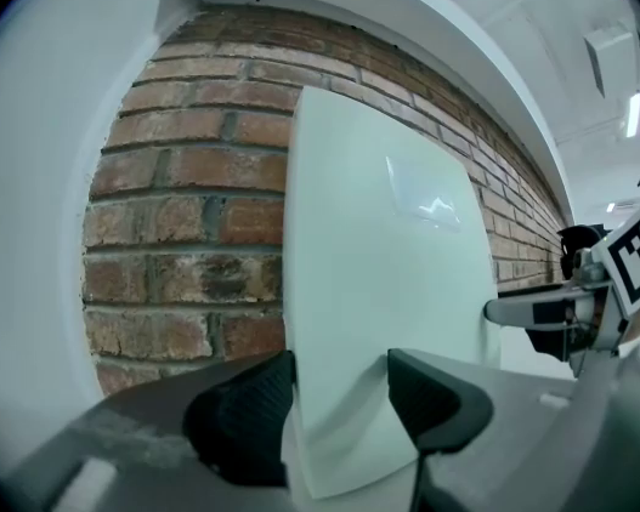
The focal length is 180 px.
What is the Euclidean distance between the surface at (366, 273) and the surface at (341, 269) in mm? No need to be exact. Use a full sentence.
The distance separating the surface at (366, 273) and the surface at (341, 269) is roughly 15 millimeters.

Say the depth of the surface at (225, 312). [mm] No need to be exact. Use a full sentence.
The surface at (225, 312) lies at roughly 165 millimeters from the camera.

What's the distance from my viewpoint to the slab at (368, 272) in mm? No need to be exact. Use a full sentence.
From the viewpoint of this photo, the slab at (368, 272) is 101 millimeters away.

